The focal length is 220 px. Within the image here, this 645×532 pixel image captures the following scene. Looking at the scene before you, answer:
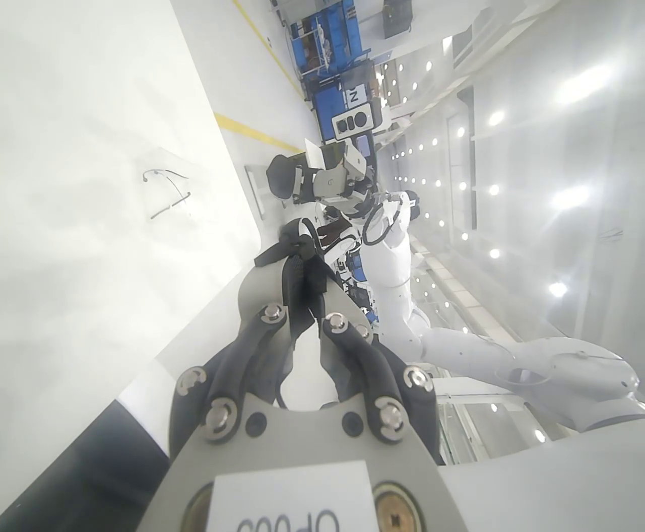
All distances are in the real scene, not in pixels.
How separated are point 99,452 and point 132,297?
15.2cm

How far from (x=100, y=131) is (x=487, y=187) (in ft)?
21.35

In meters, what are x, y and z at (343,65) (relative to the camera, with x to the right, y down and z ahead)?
(0.710, -4.236, 4.798)

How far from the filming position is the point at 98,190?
0.838 ft

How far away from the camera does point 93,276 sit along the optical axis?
235mm

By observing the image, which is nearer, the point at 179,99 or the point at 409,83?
the point at 179,99

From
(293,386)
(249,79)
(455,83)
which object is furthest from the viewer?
(455,83)

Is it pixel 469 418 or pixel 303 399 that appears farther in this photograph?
pixel 469 418

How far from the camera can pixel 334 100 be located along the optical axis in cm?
509.6

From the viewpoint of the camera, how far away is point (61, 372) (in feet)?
0.65

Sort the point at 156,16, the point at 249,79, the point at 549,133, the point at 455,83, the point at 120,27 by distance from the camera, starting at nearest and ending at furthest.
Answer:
1. the point at 120,27
2. the point at 156,16
3. the point at 249,79
4. the point at 549,133
5. the point at 455,83

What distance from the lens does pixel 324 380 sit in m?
3.08

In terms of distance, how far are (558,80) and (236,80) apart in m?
4.99

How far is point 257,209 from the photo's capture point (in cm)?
209.6

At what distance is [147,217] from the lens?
0.31 meters

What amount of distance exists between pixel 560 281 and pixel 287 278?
19.310 ft

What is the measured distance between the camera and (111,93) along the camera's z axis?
0.29 meters

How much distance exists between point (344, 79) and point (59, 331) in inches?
251.95

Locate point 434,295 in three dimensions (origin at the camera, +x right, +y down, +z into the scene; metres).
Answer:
(3.414, 0.871, 6.160)

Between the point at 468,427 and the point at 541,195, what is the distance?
4.78 m

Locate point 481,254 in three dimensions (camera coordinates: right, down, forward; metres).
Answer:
(4.147, -0.230, 5.423)

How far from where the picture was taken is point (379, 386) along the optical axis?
0.07 m
